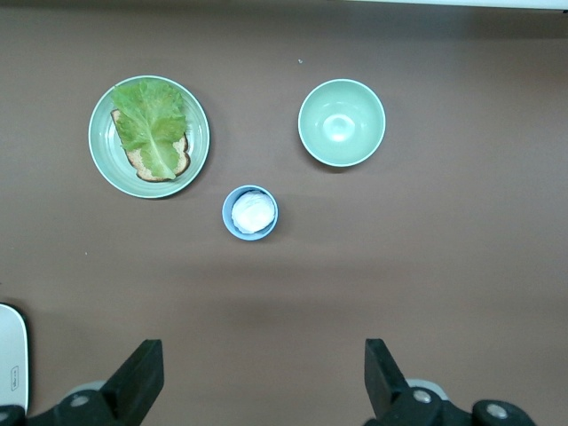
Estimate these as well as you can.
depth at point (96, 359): 608 millimeters.
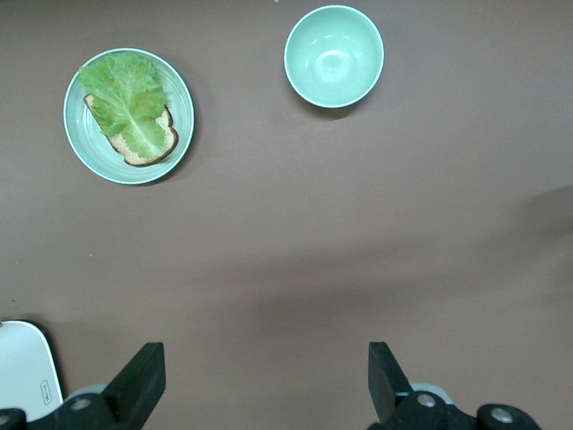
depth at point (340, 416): 581 millimeters.
